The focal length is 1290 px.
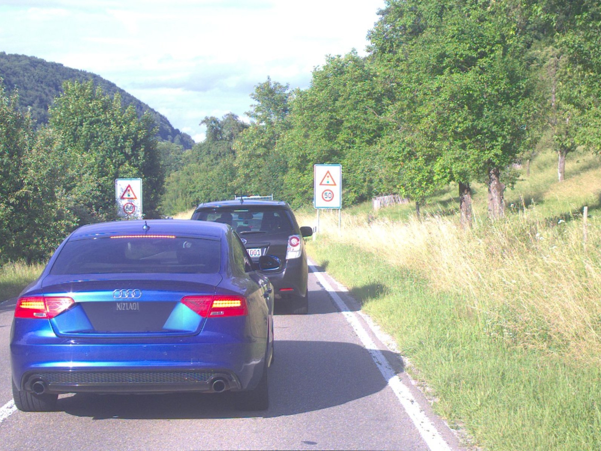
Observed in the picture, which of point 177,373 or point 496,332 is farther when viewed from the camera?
point 496,332

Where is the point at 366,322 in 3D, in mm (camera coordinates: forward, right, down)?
(16780, 863, 1255)

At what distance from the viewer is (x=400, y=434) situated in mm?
8465

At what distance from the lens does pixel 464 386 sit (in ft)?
32.8

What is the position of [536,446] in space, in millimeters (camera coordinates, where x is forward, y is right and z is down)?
(7394, 1351, 1257)

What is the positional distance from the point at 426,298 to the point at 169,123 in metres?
52.5

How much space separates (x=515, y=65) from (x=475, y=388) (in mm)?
22278

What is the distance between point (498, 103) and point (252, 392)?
24.6 m

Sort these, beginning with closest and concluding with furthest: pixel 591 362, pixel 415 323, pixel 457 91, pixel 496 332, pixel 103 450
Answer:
1. pixel 103 450
2. pixel 591 362
3. pixel 496 332
4. pixel 415 323
5. pixel 457 91

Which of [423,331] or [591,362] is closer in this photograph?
[591,362]

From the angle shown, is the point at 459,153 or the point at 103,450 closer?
the point at 103,450

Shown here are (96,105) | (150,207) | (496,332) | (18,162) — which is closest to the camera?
(496,332)

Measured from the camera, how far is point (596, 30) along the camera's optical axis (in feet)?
63.0

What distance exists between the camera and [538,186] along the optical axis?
236 feet

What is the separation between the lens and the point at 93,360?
8.25 meters

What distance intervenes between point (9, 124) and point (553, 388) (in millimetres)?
30514

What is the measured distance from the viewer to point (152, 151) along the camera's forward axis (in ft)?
222

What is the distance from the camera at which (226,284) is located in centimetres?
853

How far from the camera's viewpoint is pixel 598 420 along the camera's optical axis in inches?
309

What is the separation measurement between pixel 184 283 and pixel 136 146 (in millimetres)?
59563

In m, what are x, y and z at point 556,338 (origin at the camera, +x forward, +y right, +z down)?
(11.81, 2.34, 1.02)

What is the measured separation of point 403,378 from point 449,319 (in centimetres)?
413

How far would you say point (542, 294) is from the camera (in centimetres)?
1305
